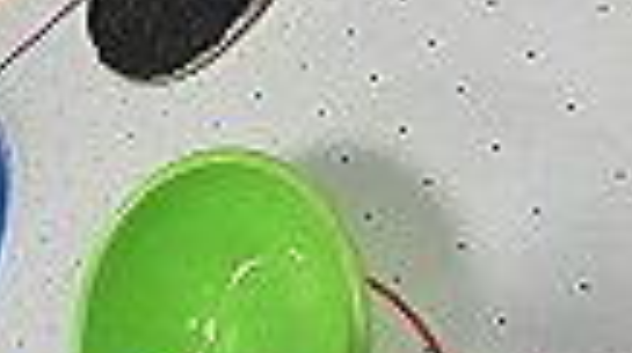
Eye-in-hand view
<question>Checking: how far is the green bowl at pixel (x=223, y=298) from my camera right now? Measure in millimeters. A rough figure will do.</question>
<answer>209</answer>
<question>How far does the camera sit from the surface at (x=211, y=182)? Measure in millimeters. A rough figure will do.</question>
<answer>183</answer>
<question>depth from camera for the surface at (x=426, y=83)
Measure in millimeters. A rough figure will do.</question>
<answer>199</answer>
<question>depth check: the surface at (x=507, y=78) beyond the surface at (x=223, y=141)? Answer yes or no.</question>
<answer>No</answer>
